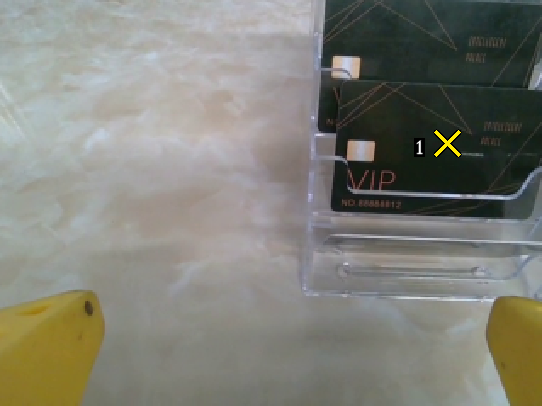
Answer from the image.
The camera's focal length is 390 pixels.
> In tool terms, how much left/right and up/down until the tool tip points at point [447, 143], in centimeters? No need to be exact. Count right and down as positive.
(6, -1)
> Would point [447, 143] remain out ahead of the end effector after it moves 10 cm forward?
No
